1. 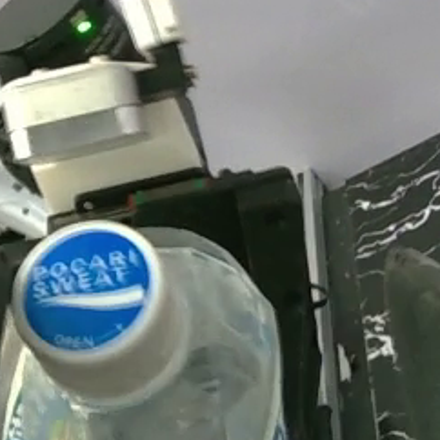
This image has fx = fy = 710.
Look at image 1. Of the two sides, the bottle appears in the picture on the left.
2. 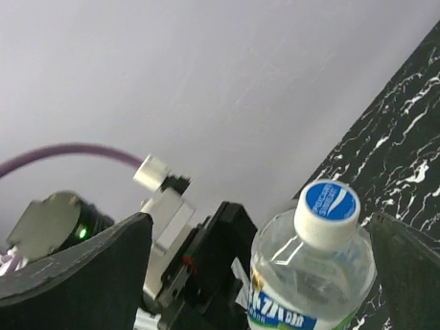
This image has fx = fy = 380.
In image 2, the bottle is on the right.
